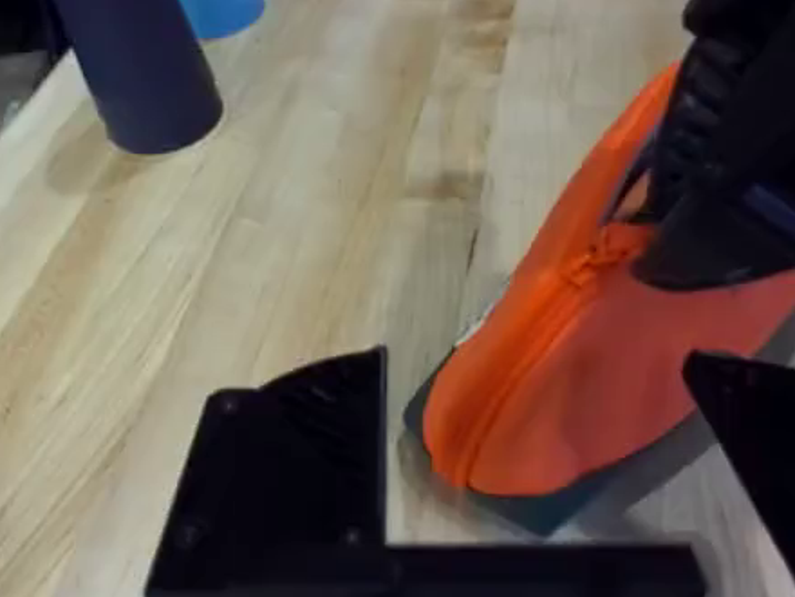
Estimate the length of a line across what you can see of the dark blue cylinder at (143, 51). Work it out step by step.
Actual size ≈ 6.4 cm
Opposite edges: (85, 75), (191, 32)
Size in pixels = √((191 - 85)² + (75 - 32)²) = 114 px
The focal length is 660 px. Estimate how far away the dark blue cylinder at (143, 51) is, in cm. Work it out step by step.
Distance from the camera = focal length × actual size / size in pixels = 660 × 6.4 / 114 = 37.1 cm
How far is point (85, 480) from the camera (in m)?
0.285
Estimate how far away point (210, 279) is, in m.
0.346
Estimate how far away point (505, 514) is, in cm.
25.9
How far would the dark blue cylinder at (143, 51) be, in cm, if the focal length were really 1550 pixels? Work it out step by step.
Distance from the camera = focal length × actual size / size in pixels = 1550 × 6.4 / 114 = 87.0 cm
